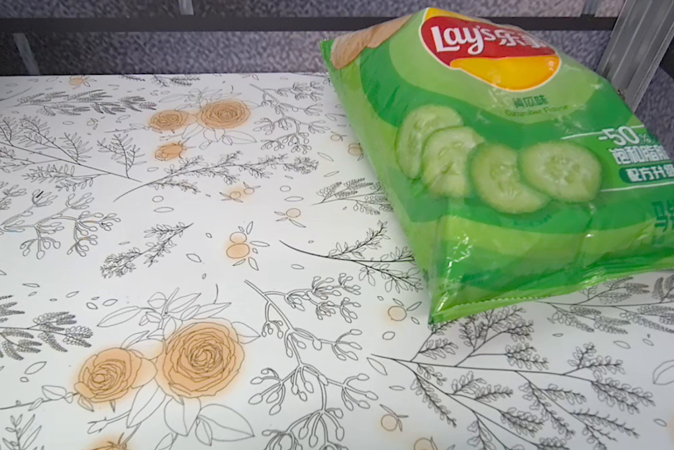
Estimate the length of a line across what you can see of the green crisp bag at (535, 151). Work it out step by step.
Physical size ≈ 13.3 cm
Edges: (395, 210), (631, 112)
Size in pixels = √((631 - 395)² + (210 - 112)²) = 256 px
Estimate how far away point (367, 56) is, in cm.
26.5
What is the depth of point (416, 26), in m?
0.255
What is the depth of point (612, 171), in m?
0.210
